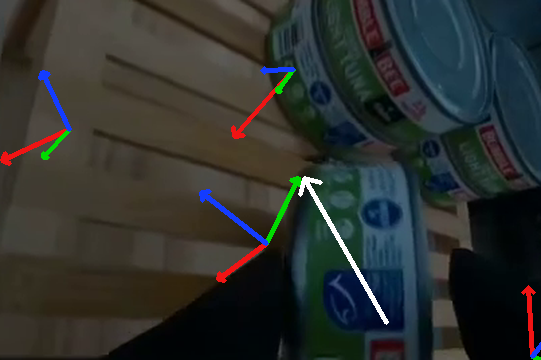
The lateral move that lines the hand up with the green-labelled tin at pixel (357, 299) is 0.4 cm to the left.
